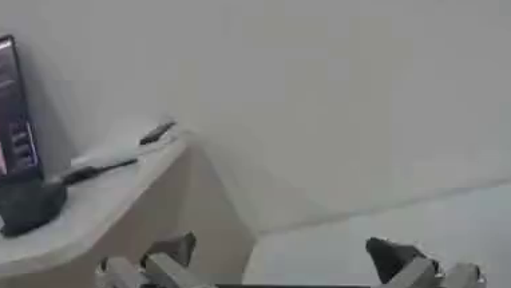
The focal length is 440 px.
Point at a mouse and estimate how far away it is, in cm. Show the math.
Position in the image: (32, 208)
Edge pixels: (3, 219), (65, 191)
Span in the image = √((65 - 3)² + (219 - 191)²) = 68 px
Actual span ≈ 7.7 cm
Distance = focal length × actual span / span in the image = 440 × 7.7 / 68 = 49.8 cm
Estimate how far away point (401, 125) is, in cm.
67.2
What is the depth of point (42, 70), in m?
0.773
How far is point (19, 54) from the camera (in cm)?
77.5
